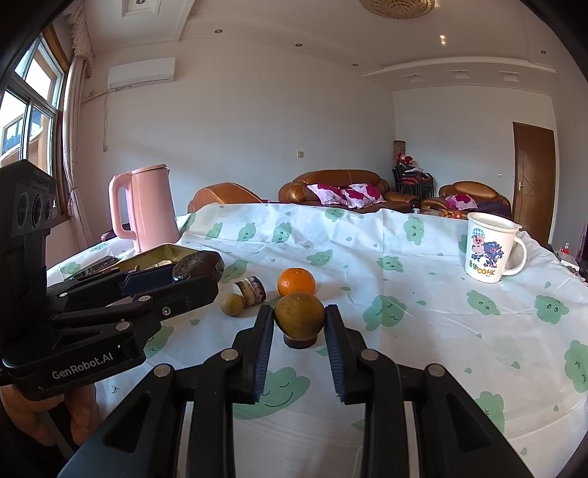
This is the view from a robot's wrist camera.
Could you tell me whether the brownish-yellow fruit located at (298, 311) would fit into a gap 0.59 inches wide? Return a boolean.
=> false
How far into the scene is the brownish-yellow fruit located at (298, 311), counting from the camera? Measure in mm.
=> I'd estimate 109 millimetres.
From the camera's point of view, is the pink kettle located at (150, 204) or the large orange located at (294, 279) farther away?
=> It would be the pink kettle.
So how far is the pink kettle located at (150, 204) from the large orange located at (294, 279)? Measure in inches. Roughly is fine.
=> I'd say 17 inches.
